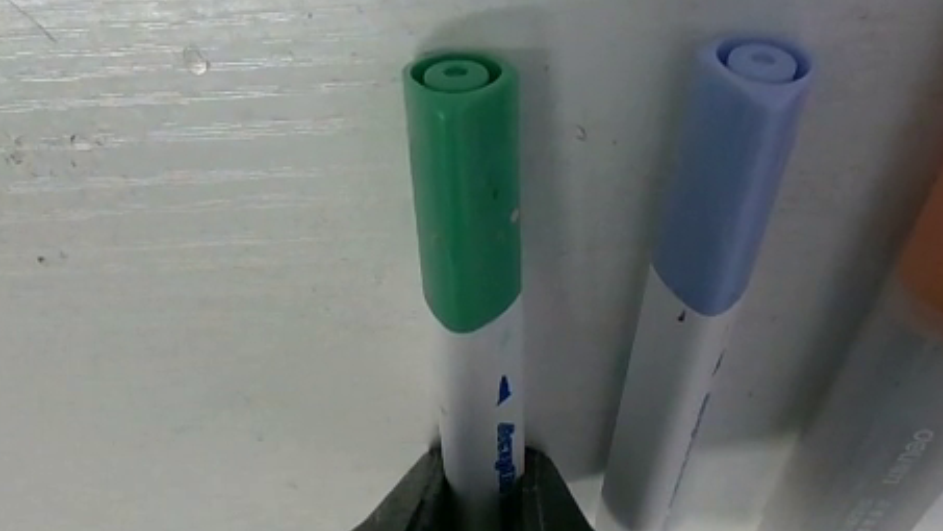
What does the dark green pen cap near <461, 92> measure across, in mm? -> Approximately 11 millimeters.
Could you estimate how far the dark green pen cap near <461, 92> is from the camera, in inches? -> It's 3.2 inches away.
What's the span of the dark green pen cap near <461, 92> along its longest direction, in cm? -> 3.2 centimeters or so.
